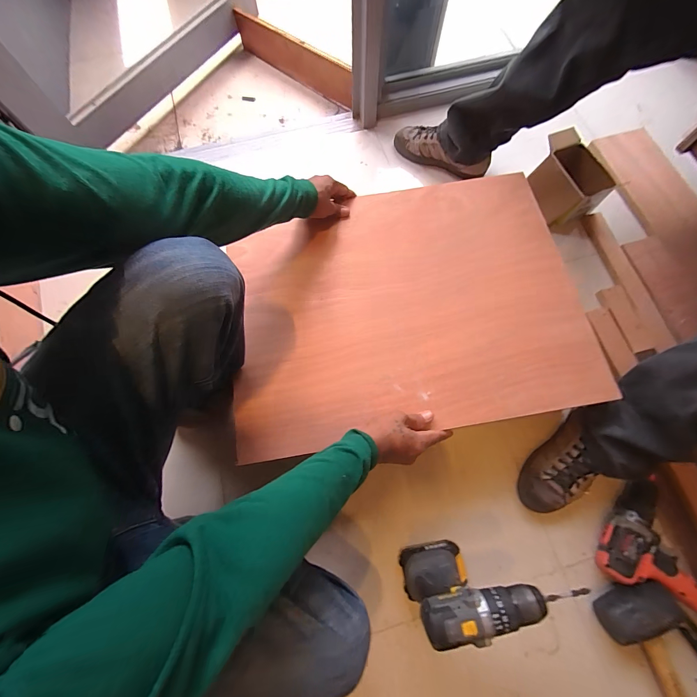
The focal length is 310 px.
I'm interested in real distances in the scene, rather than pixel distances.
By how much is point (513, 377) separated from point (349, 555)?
0.444 m

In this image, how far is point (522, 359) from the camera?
0.543m

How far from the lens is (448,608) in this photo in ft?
1.315

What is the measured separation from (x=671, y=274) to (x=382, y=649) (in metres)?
1.006

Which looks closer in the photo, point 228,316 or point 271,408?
point 228,316

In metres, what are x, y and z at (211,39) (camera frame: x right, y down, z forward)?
(-0.473, -1.068, 1.078)

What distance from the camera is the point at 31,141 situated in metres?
0.231

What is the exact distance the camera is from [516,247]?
1.985ft

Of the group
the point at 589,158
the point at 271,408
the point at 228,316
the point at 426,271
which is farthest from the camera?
the point at 589,158

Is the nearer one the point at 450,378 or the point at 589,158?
the point at 450,378

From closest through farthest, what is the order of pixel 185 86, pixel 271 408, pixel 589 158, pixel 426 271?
pixel 271 408 → pixel 426 271 → pixel 589 158 → pixel 185 86

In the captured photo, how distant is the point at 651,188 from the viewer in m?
0.786

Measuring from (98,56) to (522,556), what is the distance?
1.925m

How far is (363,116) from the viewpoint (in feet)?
2.988

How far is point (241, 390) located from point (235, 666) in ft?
1.132

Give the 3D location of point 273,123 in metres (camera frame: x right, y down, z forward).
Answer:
(-0.247, -0.741, 1.026)

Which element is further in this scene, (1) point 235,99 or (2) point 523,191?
(1) point 235,99

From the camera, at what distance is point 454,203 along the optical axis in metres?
0.642

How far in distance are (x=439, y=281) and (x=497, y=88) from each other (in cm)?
44.5

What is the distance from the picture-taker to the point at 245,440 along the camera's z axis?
512mm

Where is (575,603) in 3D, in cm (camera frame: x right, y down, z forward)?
(41.3, 46.4, 56.7)

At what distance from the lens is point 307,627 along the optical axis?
37.4 cm

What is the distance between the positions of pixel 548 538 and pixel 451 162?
0.883 meters
